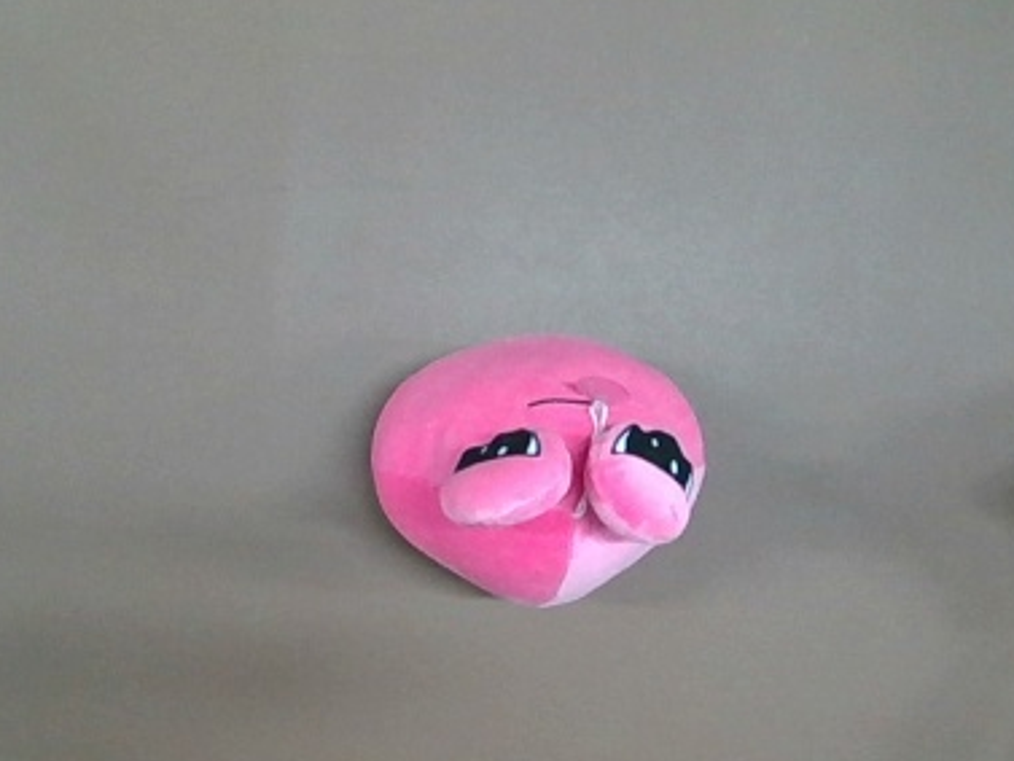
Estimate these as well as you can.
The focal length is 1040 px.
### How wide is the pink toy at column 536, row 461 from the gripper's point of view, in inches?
6.5 inches

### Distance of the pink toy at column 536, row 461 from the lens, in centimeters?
47.3 centimeters

